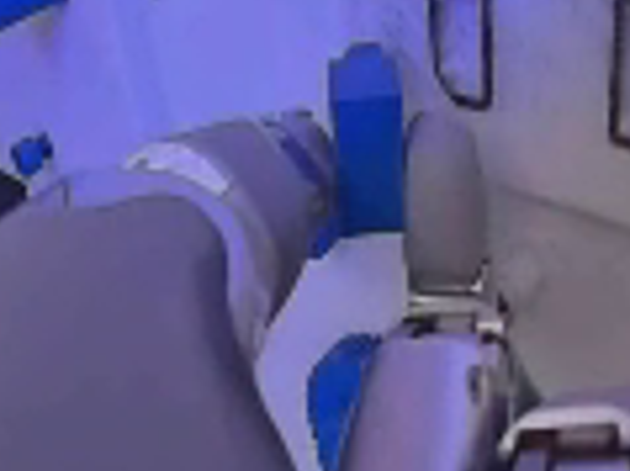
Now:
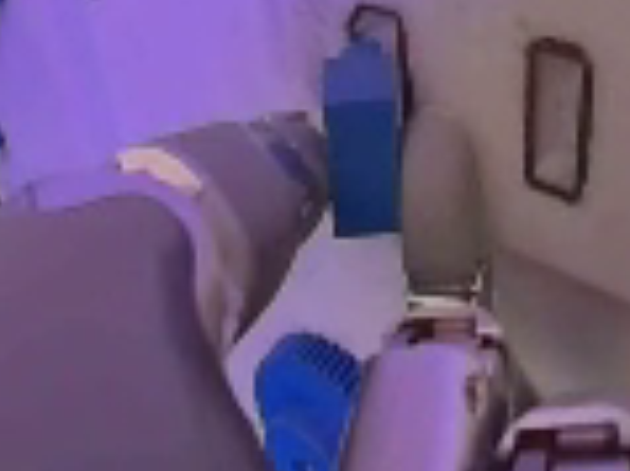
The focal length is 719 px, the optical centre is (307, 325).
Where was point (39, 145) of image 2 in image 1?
[87, 147]
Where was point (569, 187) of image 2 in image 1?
out of view
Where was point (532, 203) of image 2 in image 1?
[614, 162]
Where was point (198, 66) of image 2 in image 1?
[267, 55]
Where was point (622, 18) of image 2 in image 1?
out of view
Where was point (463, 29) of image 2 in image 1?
out of view
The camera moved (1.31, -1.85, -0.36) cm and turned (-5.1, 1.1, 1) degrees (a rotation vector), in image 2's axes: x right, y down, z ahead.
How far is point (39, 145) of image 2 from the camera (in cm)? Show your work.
In image 1: (87, 147)
Lens distortion: too large to triangulate
Estimated depth ≈ 25.0 cm
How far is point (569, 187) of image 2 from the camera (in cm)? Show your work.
In image 1: out of view, so can't triangulate
Estimated depth ≈ 12.1 cm
